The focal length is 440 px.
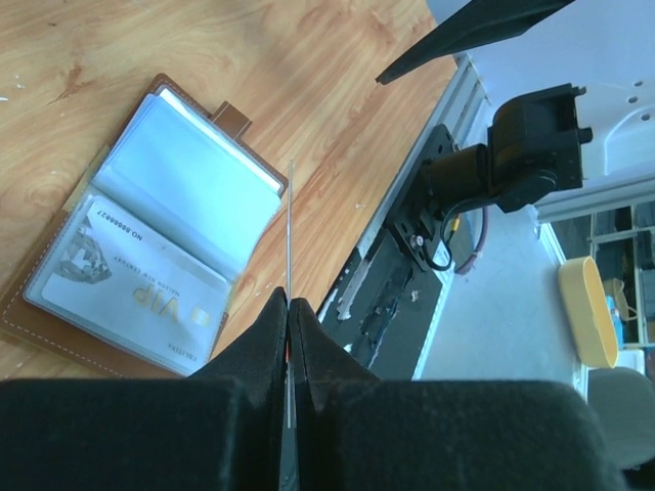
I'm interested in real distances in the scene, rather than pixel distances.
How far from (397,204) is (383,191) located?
0.060ft

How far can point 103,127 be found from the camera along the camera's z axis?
0.730ft

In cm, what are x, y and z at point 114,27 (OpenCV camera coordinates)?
(-12.0, -12.2, 23.8)

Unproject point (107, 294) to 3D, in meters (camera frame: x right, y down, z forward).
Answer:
(-0.101, 0.022, 0.194)

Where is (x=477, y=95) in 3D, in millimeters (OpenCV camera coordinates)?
(221, -223, 675)

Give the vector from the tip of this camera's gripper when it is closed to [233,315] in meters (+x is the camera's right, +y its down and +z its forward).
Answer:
(-0.045, 0.022, 0.114)

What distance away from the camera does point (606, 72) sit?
24.83 inches

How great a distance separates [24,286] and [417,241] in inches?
12.77

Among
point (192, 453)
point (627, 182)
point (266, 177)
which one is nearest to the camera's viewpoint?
point (192, 453)

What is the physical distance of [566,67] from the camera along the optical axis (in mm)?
646

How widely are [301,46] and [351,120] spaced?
7.6 cm

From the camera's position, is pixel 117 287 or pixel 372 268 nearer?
pixel 117 287

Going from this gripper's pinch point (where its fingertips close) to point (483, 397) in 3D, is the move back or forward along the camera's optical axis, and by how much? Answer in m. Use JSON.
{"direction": "back", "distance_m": 0.114}

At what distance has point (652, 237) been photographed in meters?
4.753

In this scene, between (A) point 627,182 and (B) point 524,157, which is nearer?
(B) point 524,157

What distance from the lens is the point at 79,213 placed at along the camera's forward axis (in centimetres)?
19.4

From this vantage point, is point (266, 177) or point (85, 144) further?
point (266, 177)

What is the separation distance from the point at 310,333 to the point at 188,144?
170 millimetres

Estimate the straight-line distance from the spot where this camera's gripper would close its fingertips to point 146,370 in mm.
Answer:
100

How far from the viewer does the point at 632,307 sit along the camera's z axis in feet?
13.584

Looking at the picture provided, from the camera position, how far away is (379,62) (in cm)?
46.5

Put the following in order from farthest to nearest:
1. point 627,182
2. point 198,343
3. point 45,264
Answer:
point 627,182 → point 198,343 → point 45,264

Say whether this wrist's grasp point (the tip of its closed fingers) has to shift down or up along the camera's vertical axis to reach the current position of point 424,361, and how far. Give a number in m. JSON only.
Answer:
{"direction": "down", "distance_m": 0.086}

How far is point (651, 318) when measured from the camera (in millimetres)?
3978

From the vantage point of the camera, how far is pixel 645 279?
4371 millimetres

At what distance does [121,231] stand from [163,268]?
0.091 feet

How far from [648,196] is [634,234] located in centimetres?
503.4
